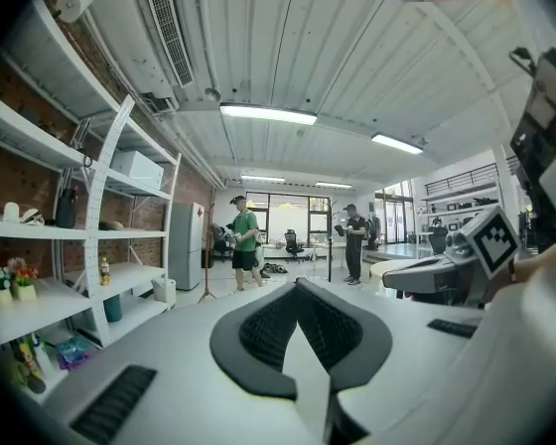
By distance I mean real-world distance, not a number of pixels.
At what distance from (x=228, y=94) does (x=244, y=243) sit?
2163 mm

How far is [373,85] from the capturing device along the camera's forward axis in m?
1.222

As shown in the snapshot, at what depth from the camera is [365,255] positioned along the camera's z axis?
5.073m

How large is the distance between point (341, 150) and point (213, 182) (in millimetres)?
3748

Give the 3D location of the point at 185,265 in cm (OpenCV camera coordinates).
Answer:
(-156.7, 74.0, 234.7)

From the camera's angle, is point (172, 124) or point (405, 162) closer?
point (172, 124)

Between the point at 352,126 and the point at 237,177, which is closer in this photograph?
the point at 352,126

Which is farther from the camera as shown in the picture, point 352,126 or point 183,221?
point 183,221

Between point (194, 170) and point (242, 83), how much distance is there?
2.594 m

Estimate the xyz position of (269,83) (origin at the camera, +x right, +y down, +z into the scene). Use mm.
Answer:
(-150, -1717, 1449)

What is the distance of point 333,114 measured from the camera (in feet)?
6.183

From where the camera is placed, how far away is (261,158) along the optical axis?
11.869 feet

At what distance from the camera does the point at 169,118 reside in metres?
1.599

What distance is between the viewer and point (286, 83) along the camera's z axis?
1.436 meters

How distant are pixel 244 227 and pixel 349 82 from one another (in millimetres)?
2493

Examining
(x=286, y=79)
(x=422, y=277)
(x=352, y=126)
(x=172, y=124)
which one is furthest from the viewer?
(x=352, y=126)

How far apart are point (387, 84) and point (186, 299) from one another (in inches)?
161.55

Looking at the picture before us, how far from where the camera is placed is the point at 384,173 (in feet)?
12.545

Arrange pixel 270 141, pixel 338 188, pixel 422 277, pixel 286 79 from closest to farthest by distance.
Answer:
pixel 422 277 < pixel 286 79 < pixel 270 141 < pixel 338 188

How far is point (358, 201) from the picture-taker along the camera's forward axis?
5206mm

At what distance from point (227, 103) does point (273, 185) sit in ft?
12.397

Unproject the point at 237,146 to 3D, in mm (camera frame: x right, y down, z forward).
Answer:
(-916, -1660, 3061)

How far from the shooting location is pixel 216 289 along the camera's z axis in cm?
262.5
